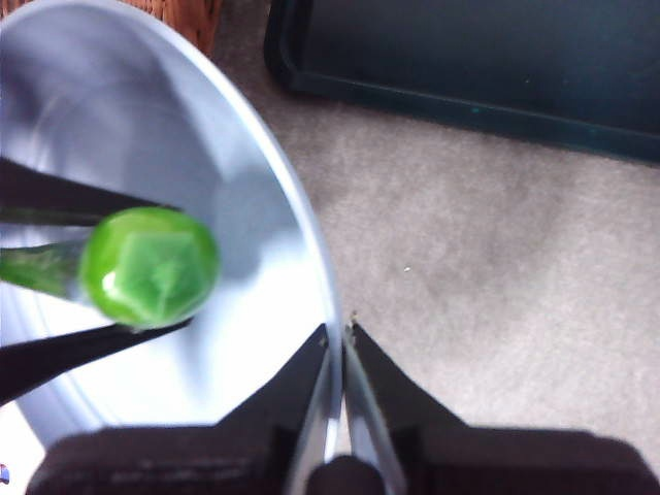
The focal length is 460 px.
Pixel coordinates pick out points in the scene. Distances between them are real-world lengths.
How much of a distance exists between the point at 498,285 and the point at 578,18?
0.117 metres

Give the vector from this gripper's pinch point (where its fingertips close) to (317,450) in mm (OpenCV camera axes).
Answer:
(-5, 14, -24)

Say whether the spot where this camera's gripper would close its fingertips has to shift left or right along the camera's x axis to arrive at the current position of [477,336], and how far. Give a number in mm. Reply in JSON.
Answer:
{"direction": "right", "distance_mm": 65}

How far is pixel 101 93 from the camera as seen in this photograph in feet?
0.536

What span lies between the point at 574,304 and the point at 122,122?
19.4 cm

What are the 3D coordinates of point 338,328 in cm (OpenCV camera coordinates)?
(0.0, 2.0, 11.4)

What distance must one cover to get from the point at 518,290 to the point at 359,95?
12.4 centimetres

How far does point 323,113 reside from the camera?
0.257 metres

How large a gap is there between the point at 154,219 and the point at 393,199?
126mm

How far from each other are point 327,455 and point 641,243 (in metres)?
0.152

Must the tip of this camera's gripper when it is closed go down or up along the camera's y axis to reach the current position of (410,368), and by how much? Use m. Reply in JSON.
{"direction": "down", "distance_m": 0.033}

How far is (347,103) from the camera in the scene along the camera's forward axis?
0.247m

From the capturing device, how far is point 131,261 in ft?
0.460

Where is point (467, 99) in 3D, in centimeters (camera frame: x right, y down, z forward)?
(6.0, -6.8, 21.5)

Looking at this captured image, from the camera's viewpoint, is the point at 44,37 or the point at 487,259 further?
the point at 487,259

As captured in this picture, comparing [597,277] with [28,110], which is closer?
[28,110]

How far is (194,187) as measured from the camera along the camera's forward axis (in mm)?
165

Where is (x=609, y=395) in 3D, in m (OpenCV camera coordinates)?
(0.113, 0.062, 0.195)

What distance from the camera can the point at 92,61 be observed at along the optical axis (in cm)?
15.3

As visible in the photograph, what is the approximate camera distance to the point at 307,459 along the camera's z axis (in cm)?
8.7

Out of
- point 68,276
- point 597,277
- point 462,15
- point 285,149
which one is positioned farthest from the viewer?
point 285,149

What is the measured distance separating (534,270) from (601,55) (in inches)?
3.62

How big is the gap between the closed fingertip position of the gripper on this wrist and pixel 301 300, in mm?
30

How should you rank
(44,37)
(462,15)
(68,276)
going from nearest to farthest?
(44,37), (68,276), (462,15)

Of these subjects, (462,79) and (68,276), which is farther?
(462,79)

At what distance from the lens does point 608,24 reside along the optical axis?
187 mm

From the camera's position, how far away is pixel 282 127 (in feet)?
0.889
